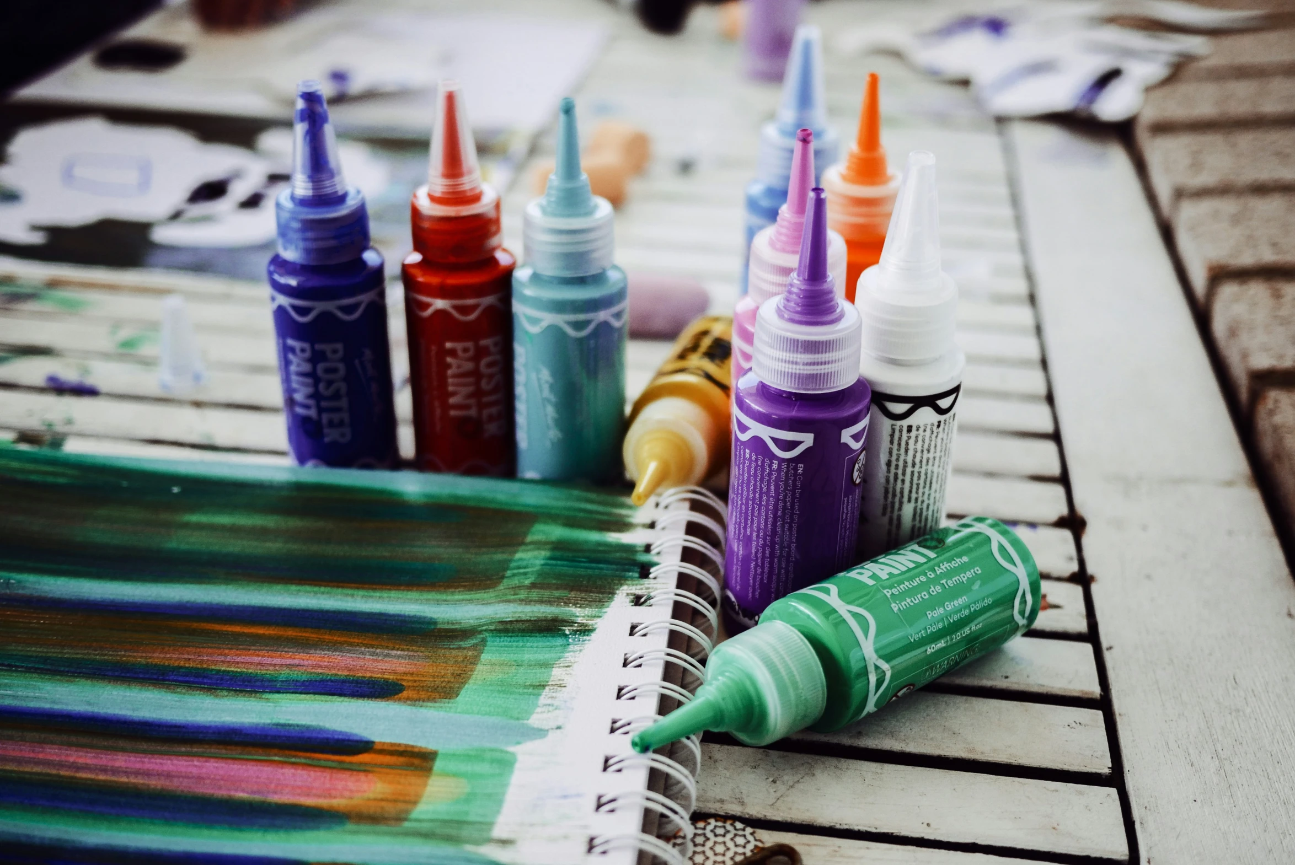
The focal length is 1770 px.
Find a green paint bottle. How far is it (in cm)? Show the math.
Position in the image: (862, 637)
Edges: (633, 746), (1033, 559)
Size in the image = √((1033 − 633)² + (746 − 559)²) = 442 px
True size ≈ 12.9 cm
Distance from the camera = focal length × true size / size in the image = 1770 × 12.9 / 442 = 51.7 cm
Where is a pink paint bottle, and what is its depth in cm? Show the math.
Position in the image: (780, 257)
Edges: (733, 381), (811, 132)
Size in the image = √((811 − 733)² + (381 − 132)²) = 261 px
True size ≈ 8.4 cm
Distance from the camera = focal length × true size / size in the image = 1770 × 8.4 / 261 = 57.0 cm
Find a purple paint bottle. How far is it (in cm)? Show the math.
Position in the image: (798, 436)
Edges: (747, 627), (825, 195)
Size in the image = √((825 − 747)² + (627 − 195)²) = 439 px
True size ≈ 13.2 cm
Distance from the camera = focal length × true size / size in the image = 1770 × 13.2 / 439 = 53.2 cm
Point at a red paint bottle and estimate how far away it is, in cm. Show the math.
Position in the image: (460, 310)
Edges: (448, 80), (467, 473)
Size in the image = √((467 − 448)² + (473 − 80)²) = 393 px
True size ≈ 13.3 cm
Distance from the camera = focal length × true size / size in the image = 1770 × 13.3 / 393 = 59.9 cm
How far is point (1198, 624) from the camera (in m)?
0.576
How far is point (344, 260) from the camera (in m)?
0.591
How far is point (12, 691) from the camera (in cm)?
51.9
